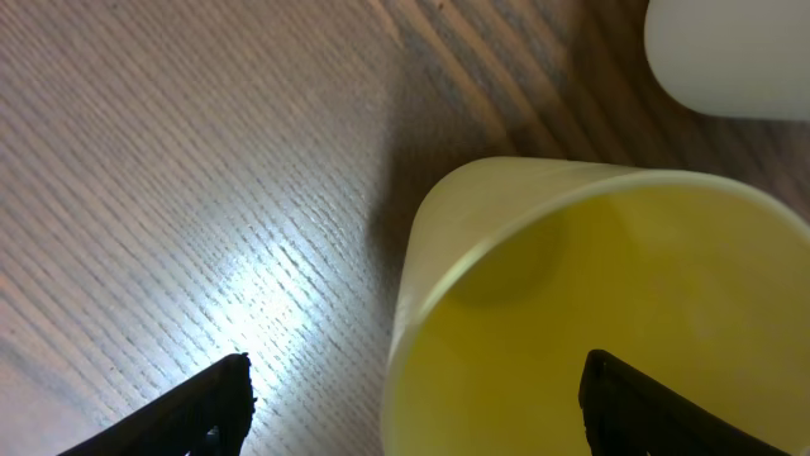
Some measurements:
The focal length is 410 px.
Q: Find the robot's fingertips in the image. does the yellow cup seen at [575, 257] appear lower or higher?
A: higher
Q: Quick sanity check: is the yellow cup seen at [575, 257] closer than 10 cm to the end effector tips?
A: yep
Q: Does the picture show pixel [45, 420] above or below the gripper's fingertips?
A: below
